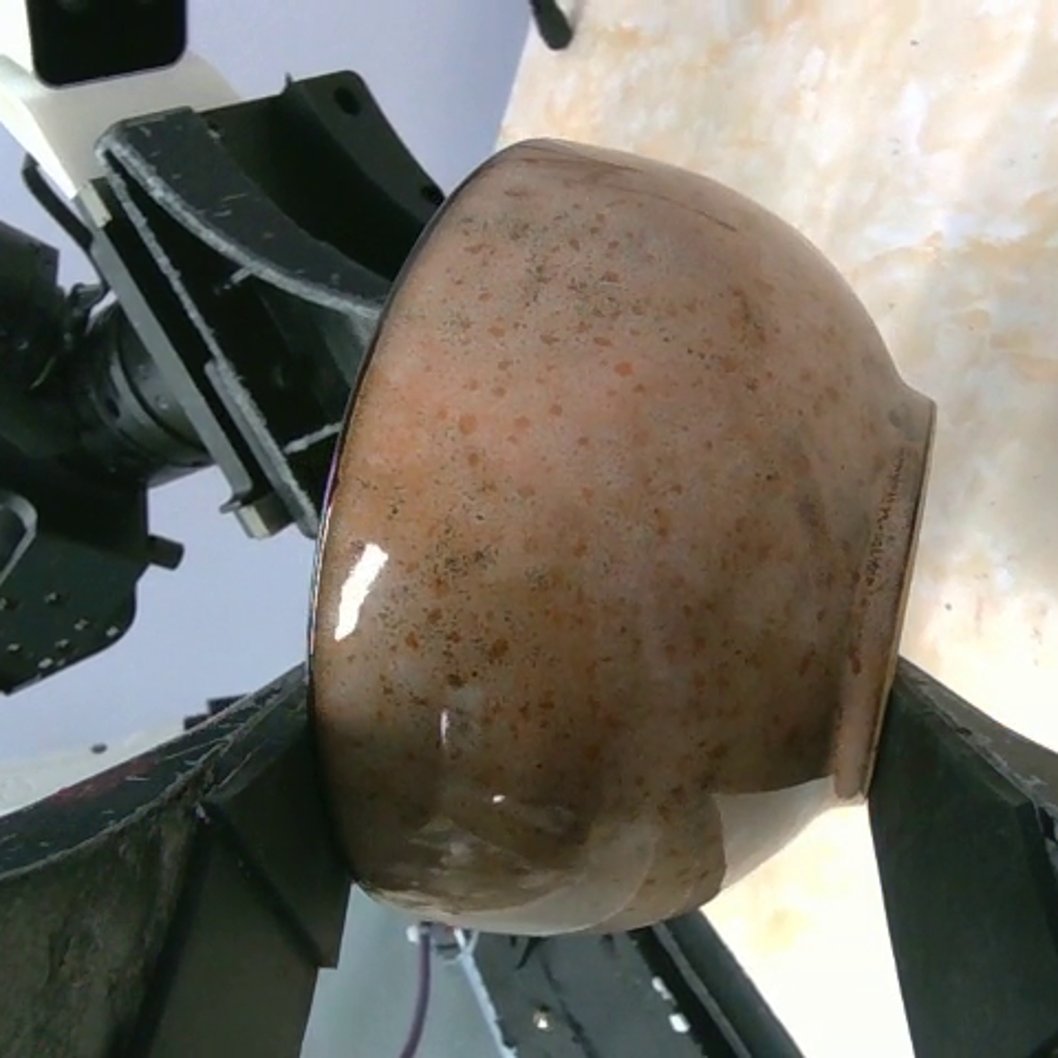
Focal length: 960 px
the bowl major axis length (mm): 101
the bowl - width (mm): 69
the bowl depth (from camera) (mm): 105
